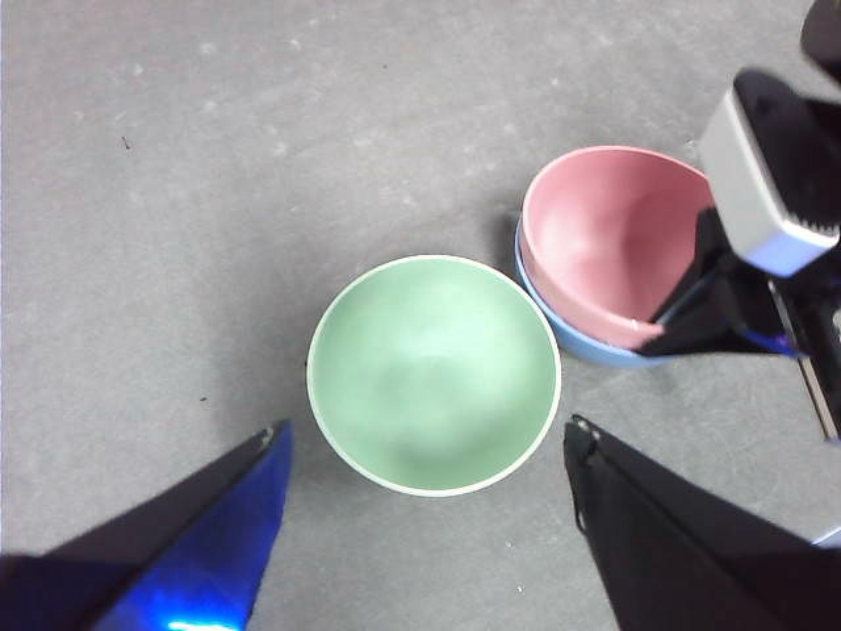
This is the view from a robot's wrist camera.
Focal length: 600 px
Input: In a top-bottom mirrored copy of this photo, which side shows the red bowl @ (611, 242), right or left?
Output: right
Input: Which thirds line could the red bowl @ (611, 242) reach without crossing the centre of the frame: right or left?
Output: right
